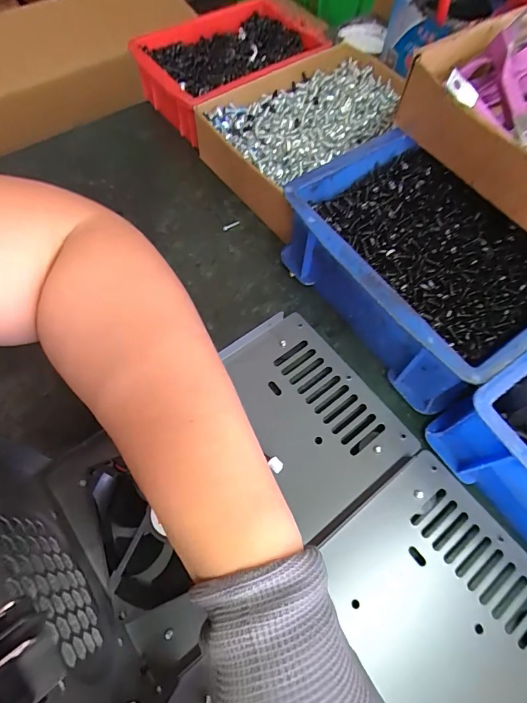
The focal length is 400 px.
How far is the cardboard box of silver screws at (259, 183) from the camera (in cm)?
43.3
